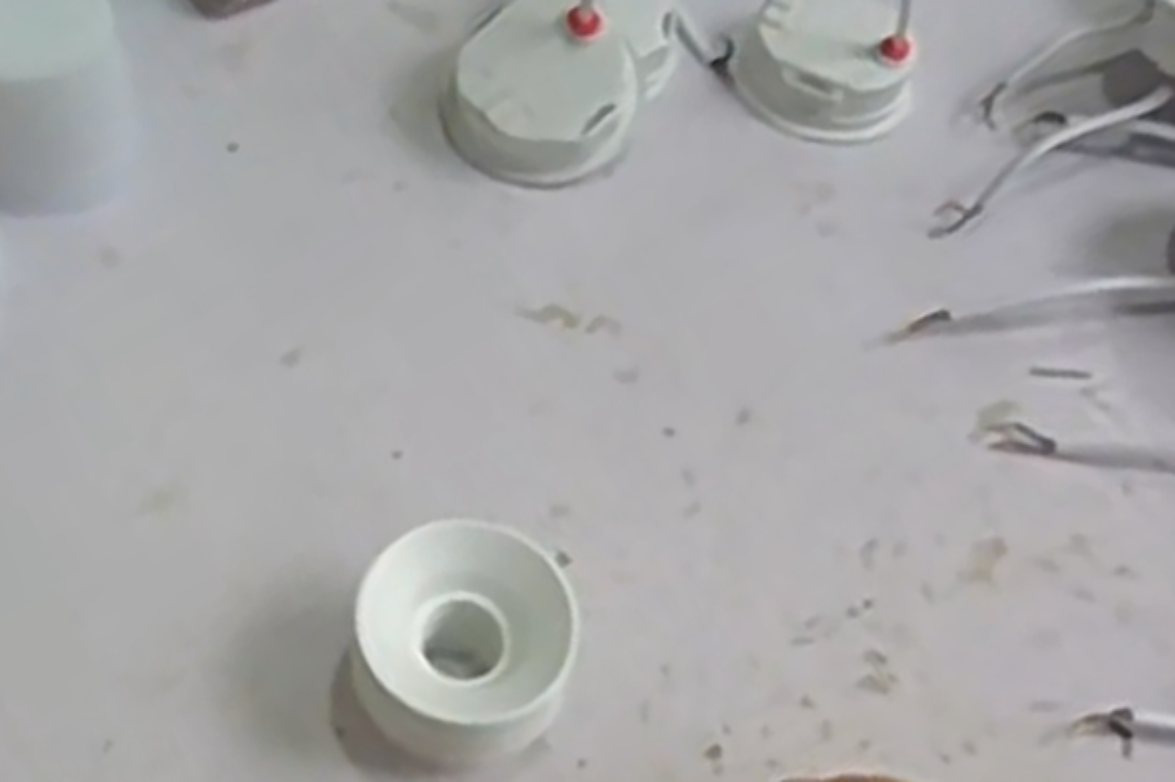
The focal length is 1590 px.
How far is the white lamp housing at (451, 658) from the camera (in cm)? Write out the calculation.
Edges: (464, 518), (464, 768)
True size ≈ 6.7 cm
Size in the image = 768 - 518 = 250 px
Depth = focal length × true size / size in the image = 1590 × 6.7 / 250 = 42.6 cm
